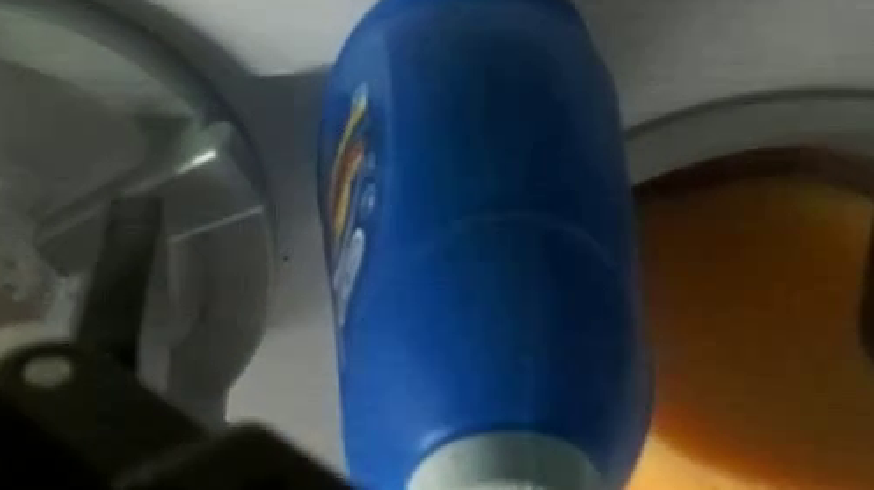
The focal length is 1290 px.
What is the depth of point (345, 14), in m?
0.246
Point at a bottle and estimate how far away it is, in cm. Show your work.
Location: (479, 178)
Edges: (328, 265), (635, 237)
Span in pixels = sqrt((635 - 328)^2 + (265 - 237)^2) = 308 px
Physical span ≈ 4.7 cm
Distance from the camera = focal length * physical span / span in pixels = 1290 * 4.7 / 308 = 19.7 cm
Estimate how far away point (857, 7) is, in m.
0.241
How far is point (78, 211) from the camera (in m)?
0.249
